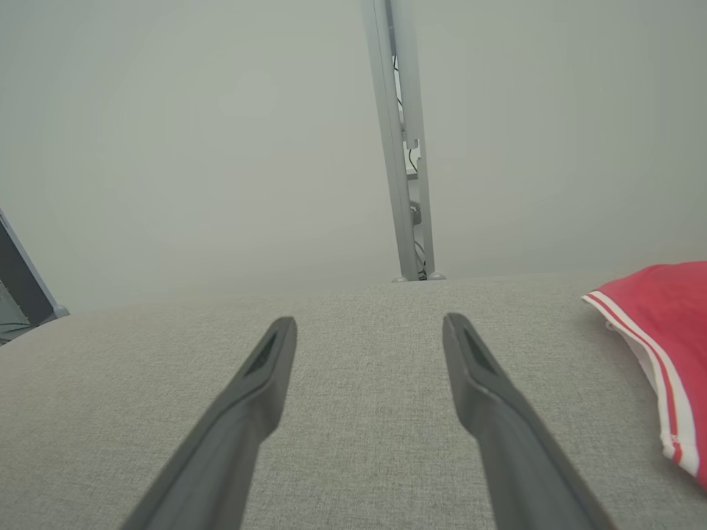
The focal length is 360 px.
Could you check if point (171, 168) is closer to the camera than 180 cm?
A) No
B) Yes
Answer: B)
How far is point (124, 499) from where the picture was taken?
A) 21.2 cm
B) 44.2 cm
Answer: A)
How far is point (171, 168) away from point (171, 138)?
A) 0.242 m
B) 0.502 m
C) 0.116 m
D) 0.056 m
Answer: D)
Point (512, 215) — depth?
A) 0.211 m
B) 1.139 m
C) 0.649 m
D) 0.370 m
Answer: C)
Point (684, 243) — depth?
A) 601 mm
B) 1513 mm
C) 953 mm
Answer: A)
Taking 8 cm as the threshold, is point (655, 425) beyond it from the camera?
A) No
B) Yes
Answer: B)
